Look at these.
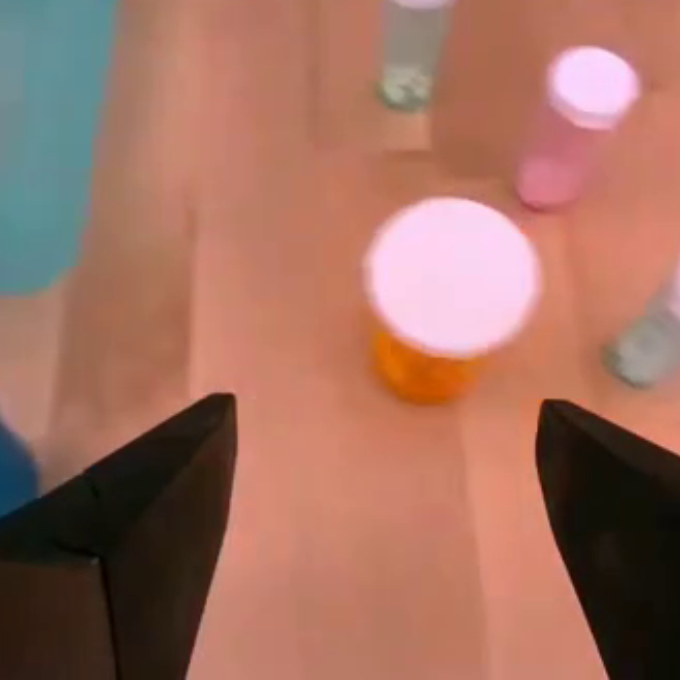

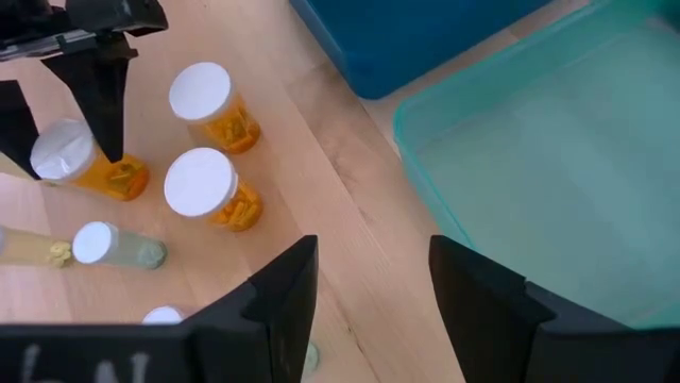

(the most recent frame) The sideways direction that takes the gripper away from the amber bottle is right.
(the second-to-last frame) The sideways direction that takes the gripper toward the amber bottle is right.
